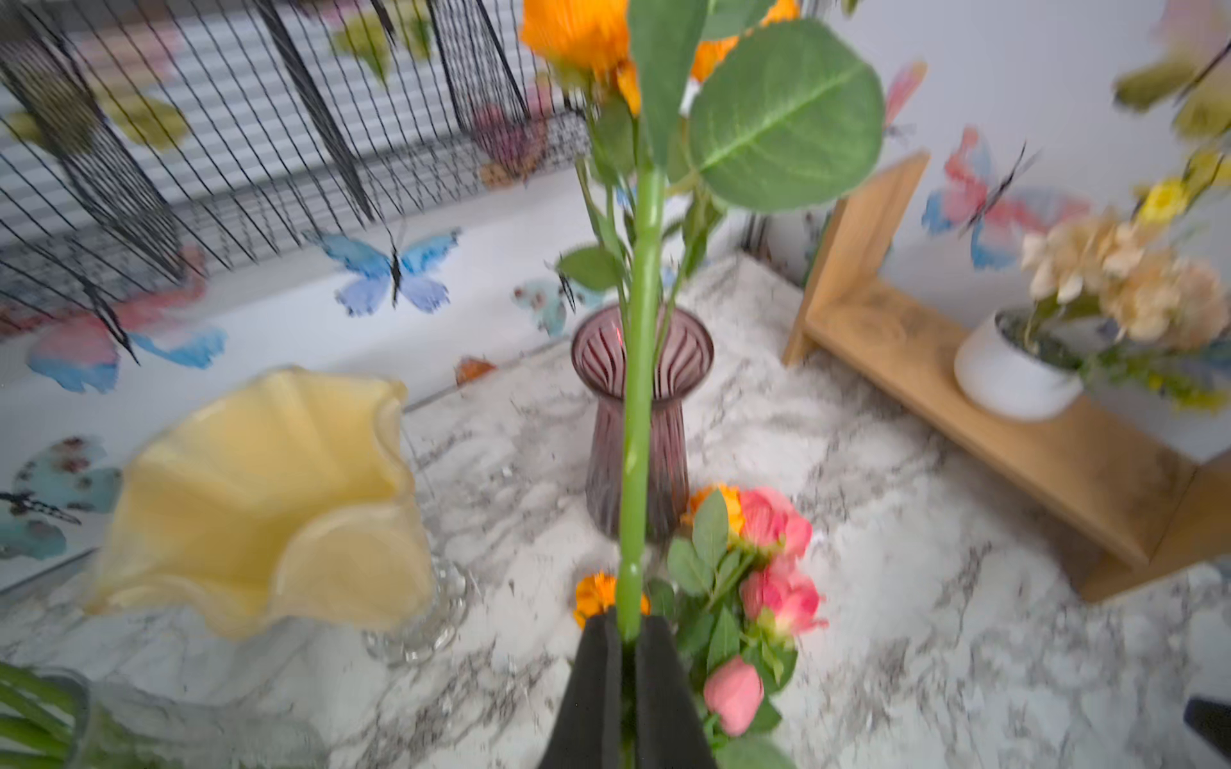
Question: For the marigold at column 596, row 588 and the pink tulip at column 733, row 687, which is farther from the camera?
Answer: The marigold

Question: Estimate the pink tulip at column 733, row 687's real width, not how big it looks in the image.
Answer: About 40 millimetres

